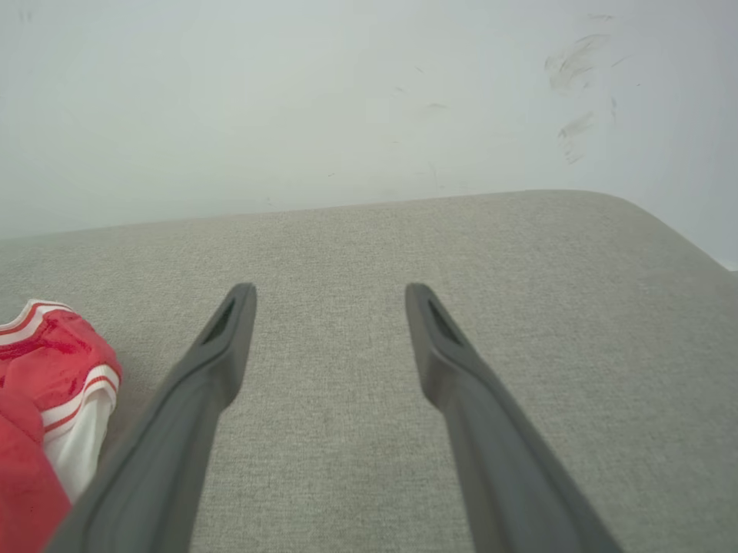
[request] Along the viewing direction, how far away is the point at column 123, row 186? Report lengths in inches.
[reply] Roughly 22.2 in
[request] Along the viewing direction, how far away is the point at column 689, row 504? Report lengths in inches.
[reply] Roughly 7.3 in
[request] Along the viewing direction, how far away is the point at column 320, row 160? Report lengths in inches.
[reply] Roughly 22.5 in
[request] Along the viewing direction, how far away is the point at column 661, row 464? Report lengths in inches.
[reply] Roughly 7.9 in
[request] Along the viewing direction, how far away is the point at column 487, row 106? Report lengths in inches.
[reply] Roughly 21.5 in
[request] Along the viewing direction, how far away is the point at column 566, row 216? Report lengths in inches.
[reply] Roughly 16.0 in
